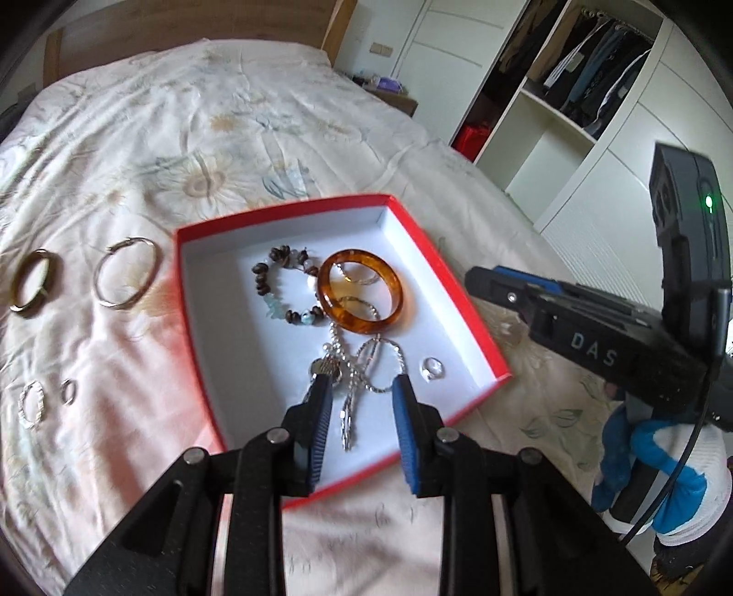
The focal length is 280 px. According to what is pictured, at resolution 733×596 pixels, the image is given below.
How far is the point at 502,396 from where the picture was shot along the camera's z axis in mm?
234

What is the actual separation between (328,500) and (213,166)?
36.4 centimetres

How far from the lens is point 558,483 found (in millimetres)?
50

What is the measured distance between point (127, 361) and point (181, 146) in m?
0.325

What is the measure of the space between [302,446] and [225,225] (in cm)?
18.7

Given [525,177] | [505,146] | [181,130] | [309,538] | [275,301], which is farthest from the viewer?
[525,177]

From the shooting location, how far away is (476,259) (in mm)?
333

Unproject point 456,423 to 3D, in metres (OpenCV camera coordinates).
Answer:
(0.075, 0.091, 0.203)

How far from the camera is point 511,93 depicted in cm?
104.5

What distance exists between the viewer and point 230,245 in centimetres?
21.3

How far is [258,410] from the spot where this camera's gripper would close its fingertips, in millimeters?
85

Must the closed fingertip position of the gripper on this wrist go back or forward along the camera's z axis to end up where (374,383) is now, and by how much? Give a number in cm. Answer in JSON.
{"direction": "forward", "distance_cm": 7.4}

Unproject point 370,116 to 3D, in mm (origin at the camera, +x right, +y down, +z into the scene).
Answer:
(19, -458, 558)

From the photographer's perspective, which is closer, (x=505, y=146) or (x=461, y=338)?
(x=461, y=338)

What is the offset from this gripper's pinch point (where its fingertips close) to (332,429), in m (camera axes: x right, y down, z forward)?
(-0.020, 0.047, 0.047)

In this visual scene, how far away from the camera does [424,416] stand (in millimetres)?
89

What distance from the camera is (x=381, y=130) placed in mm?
501

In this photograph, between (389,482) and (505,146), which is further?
(505,146)

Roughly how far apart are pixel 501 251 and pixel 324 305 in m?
0.279

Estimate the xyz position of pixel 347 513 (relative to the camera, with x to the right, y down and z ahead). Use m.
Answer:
(-0.010, 0.130, 0.145)

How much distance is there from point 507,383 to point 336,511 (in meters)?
0.196

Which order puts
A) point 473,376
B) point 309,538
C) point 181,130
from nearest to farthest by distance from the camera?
point 309,538
point 473,376
point 181,130

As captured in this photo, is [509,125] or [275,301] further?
[509,125]

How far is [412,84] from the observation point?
1425 mm

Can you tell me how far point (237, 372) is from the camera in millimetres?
176

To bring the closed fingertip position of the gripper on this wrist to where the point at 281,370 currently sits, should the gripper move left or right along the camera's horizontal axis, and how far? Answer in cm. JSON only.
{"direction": "left", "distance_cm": 5.7}

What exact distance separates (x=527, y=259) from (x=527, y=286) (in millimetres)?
296
